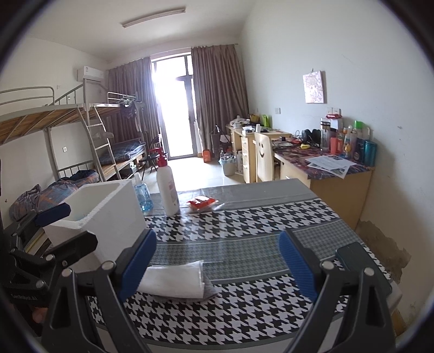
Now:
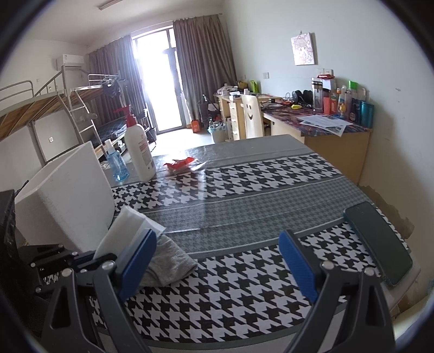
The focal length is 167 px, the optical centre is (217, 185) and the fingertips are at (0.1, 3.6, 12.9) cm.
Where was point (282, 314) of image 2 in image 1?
[283, 324]
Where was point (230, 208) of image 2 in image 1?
[247, 246]
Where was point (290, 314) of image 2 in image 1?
[289, 324]
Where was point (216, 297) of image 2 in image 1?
[236, 312]
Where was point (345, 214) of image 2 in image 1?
[337, 253]
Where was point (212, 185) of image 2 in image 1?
[231, 225]
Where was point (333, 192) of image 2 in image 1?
[329, 234]
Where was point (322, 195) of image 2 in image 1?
[320, 236]
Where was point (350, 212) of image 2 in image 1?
[341, 251]
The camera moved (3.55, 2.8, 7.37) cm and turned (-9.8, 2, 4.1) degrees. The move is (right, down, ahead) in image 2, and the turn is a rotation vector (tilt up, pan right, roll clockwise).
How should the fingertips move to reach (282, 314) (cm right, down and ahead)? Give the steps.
Same point in image 1: (283, 324)
Lens distortion: too large to triangulate
Estimated depth ~ 12.9 cm
Right of the camera ~ 7.0 cm
Down from the camera ~ 14.0 cm
Offset = (right, down, depth) - fingertips = (7.0, 14.0, 12.9) - (0.1, 3.6, 12.9) = (6.9, 10.4, 0.0) cm
Would the fingertips close on that exact spot? no
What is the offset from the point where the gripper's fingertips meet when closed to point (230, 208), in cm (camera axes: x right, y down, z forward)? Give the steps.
Same point in image 1: (247, 246)
Lens distortion: too large to triangulate
Estimated depth ~ 28.3 cm
Right of the camera = (x - centre x) * depth / focal length = (230 - 217) * 28.3 / 167 = 2.2 cm
Down from the camera = (y - centre y) * depth / focal length = (208 - 185) * 28.3 / 167 = 3.9 cm
Offset = (right, down, depth) - fingertips = (2.2, 3.9, 28.3) - (0.1, 3.6, 12.9) = (2.1, 0.3, 15.4) cm
Would the fingertips close on that exact spot? no
